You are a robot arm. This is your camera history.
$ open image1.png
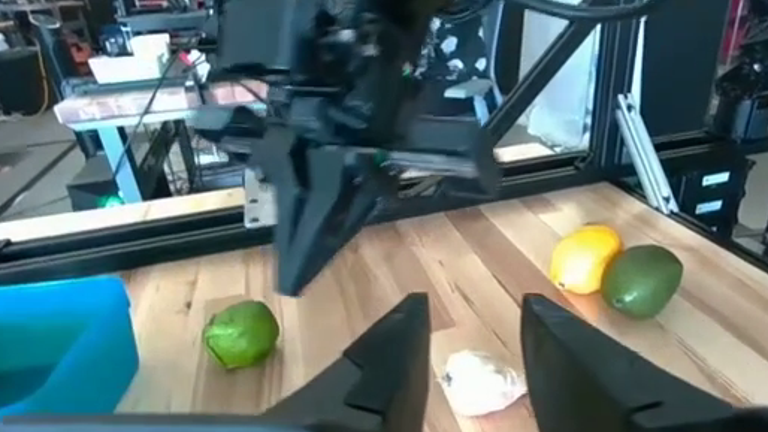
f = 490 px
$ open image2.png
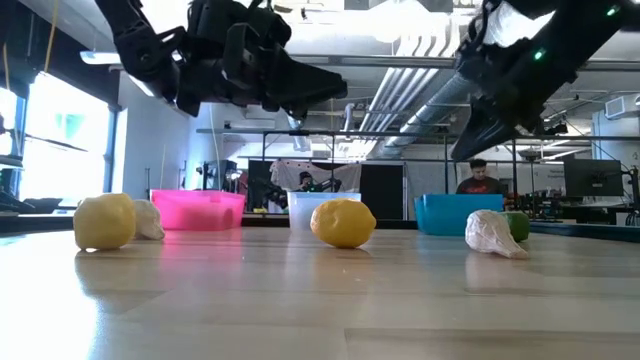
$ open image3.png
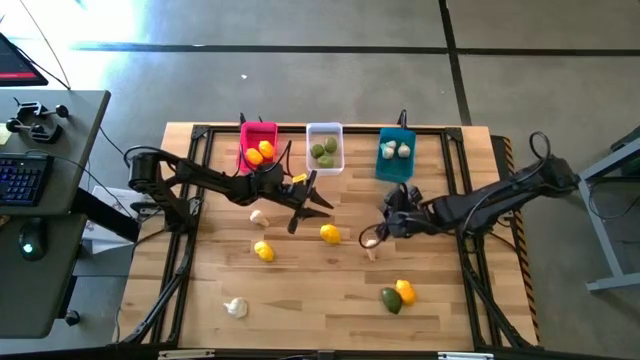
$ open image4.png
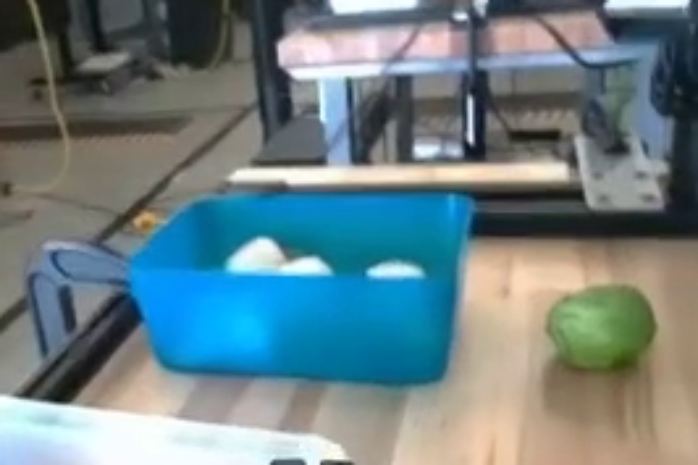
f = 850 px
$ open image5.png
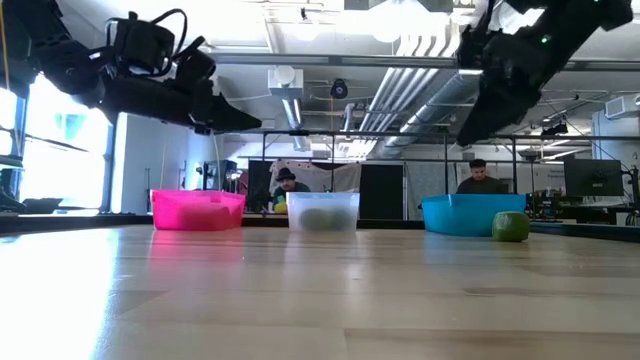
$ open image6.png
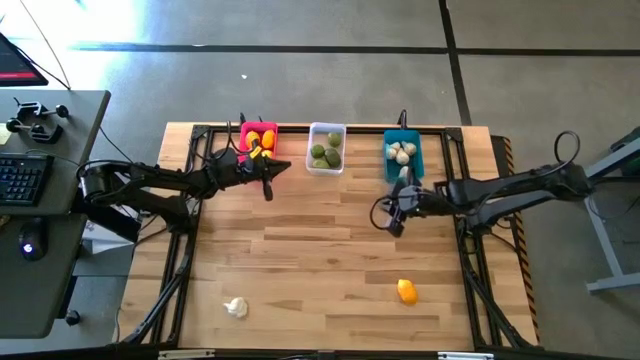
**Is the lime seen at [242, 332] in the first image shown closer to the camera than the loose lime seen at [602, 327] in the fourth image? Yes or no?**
Yes

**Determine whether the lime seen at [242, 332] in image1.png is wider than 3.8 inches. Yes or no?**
No

